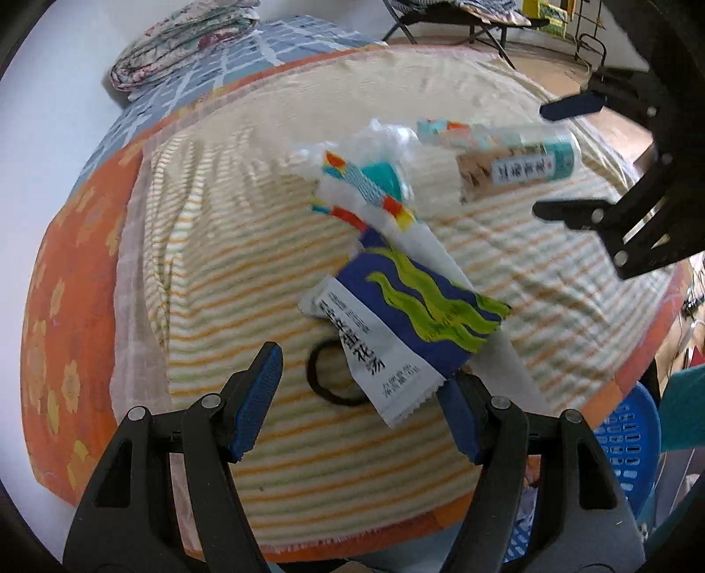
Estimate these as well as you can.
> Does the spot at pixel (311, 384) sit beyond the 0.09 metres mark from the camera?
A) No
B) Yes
B) Yes
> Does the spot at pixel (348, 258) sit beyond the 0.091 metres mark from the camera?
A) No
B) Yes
B) Yes
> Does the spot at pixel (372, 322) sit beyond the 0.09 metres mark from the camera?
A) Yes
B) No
A) Yes
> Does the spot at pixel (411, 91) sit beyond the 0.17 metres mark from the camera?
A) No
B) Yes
B) Yes
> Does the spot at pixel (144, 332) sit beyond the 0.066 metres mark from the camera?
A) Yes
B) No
A) Yes
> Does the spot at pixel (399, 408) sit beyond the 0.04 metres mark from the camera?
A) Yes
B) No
A) Yes
